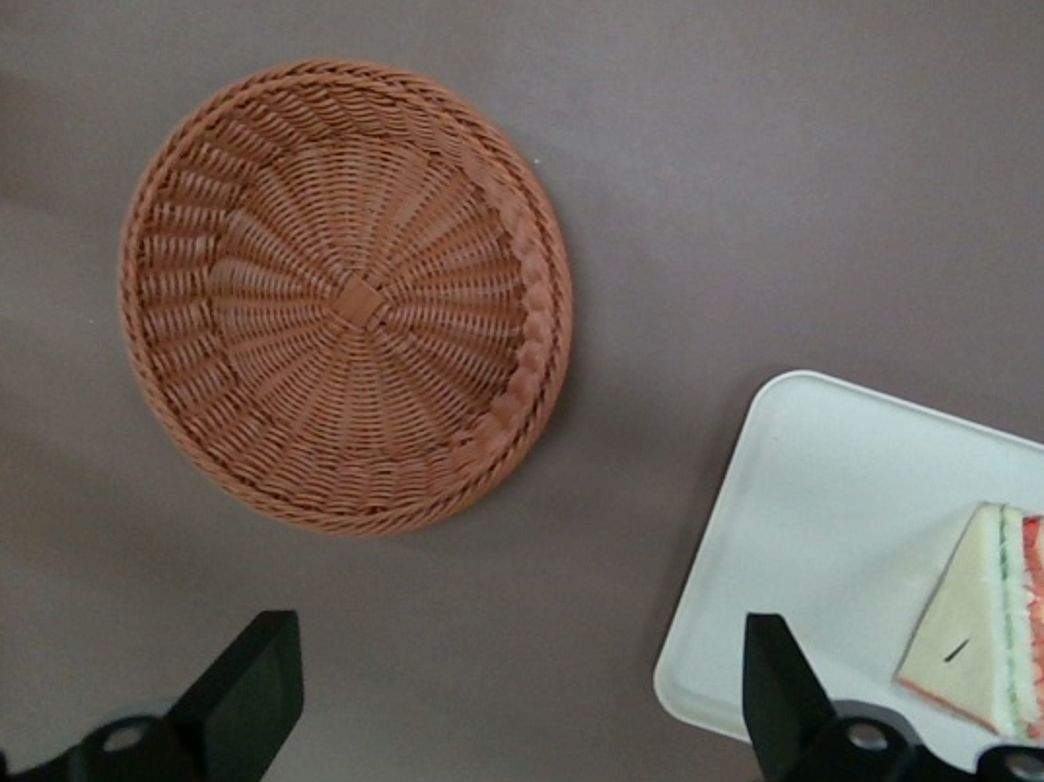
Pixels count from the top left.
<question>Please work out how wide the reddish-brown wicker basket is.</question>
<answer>About 0.290 m</answer>
